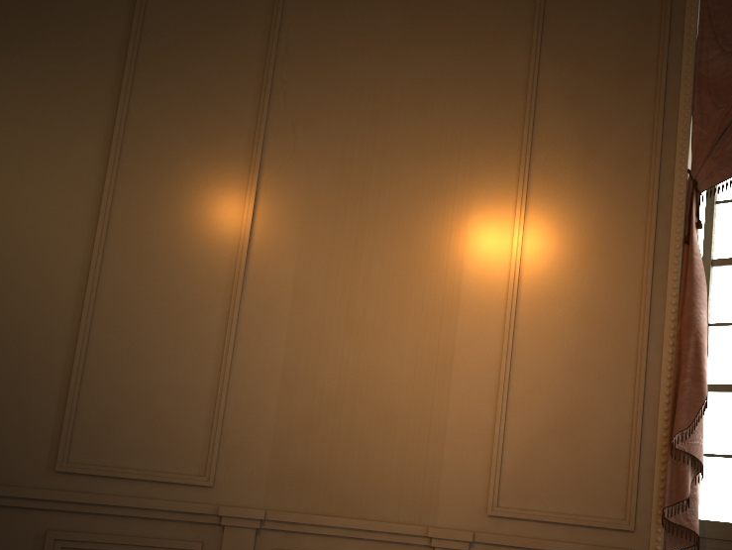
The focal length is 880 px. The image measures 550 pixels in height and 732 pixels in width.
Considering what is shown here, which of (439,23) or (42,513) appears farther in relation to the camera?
(439,23)

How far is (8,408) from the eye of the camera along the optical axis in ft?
13.6

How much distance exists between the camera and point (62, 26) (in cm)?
455

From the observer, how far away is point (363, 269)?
4.52m

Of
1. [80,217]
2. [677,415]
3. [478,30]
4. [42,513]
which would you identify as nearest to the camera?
[677,415]

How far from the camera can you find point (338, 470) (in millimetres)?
4276

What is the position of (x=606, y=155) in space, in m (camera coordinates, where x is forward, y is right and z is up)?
(4.34, 1.20, 0.60)

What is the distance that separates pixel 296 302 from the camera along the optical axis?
14.7 feet

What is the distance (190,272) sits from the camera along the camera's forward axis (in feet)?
14.7

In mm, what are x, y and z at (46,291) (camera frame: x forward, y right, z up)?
(4290, -1480, -88)

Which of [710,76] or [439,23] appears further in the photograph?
[439,23]

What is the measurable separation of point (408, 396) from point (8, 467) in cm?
185

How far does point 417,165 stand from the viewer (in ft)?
15.1

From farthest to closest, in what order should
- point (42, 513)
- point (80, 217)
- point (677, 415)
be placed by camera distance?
point (80, 217)
point (42, 513)
point (677, 415)

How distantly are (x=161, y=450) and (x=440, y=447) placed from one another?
52.4 inches

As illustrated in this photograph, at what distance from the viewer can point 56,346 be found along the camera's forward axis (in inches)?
168

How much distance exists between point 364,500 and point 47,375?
5.19 ft

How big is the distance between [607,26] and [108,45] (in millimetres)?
2496

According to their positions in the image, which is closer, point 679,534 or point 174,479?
point 679,534

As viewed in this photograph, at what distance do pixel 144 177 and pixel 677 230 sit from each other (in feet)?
8.53

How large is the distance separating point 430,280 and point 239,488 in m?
1.38

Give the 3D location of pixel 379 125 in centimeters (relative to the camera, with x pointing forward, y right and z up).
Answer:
(470, 8, 78)

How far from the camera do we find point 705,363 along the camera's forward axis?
3743mm
